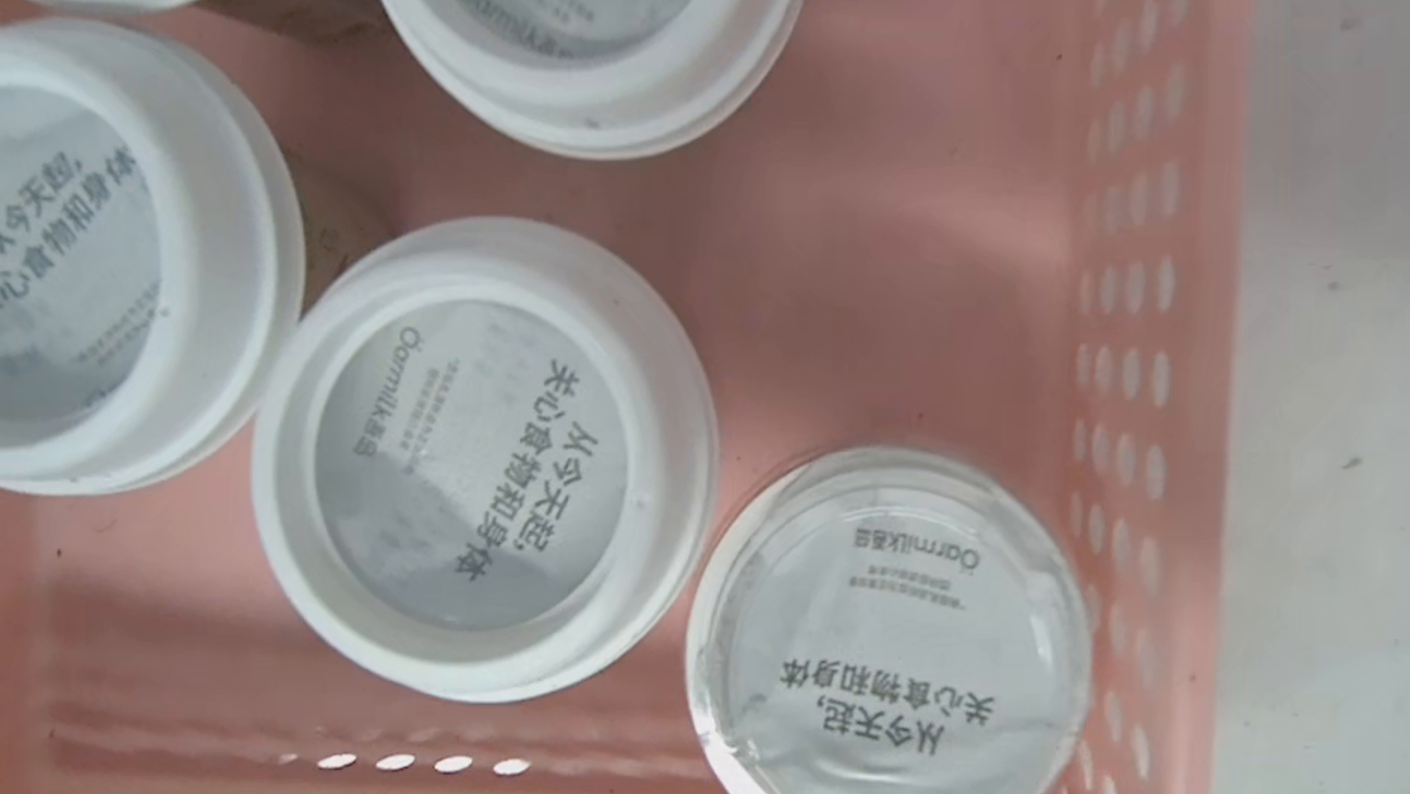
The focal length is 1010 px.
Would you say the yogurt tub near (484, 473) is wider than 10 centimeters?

No.

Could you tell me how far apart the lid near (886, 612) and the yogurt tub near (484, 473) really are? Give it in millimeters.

Approx. 70 millimeters.

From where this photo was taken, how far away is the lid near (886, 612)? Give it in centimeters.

Approx. 17.2 centimeters.

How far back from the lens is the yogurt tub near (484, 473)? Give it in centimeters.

Approx. 16.1 centimeters.

